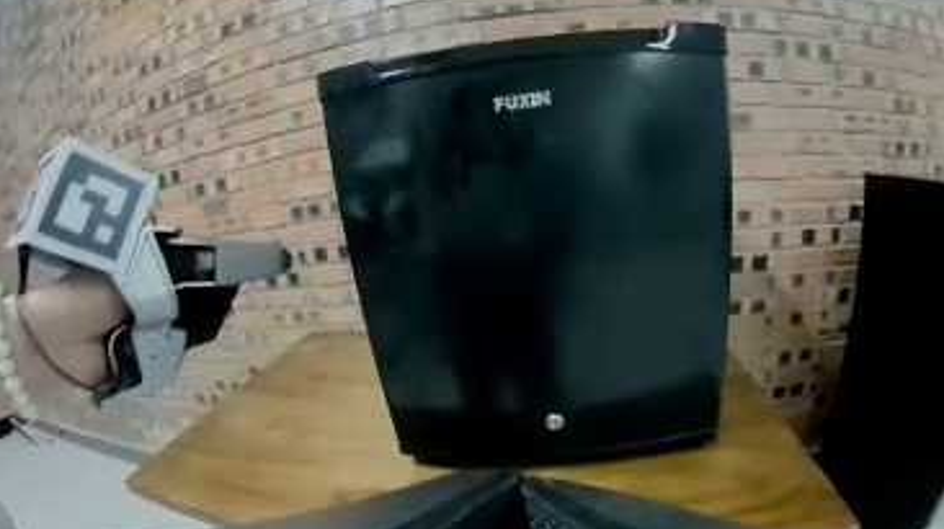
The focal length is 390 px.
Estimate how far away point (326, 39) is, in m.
0.834
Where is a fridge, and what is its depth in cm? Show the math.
Pixel: (535, 254)
Endpoints: (353, 268), (730, 234)
Size in the image = sqrt((730 - 353)^2 + (268 - 234)^2) = 379 px
Real size ≈ 40.4 cm
Distance = focal length * real size / size in the image = 390 * 40.4 / 379 = 41.6 cm
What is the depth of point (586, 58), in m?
0.329
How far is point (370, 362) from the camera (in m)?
0.802
